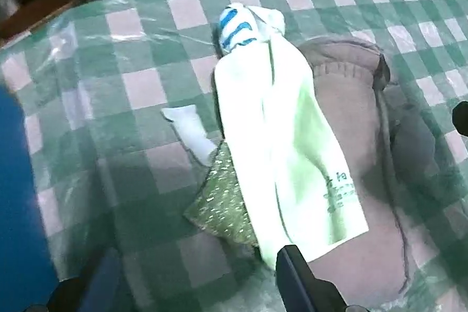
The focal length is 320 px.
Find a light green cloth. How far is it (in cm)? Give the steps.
Location: (291, 169)
Edge pixels: (231, 156), (327, 124)
Span in pixels = √((327 - 231)² + (156 - 124)²) = 101 px
Actual span ≈ 7.2 cm
Depth = focal length · actual span / span in pixels = 320 · 7.2 / 101 = 22.8 cm
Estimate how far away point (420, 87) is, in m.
0.281
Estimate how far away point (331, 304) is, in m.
0.077
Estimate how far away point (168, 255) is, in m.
0.210
